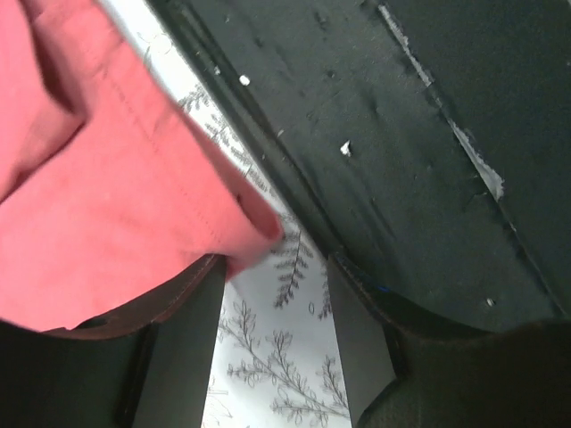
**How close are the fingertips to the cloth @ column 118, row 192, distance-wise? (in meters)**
About 0.071 m

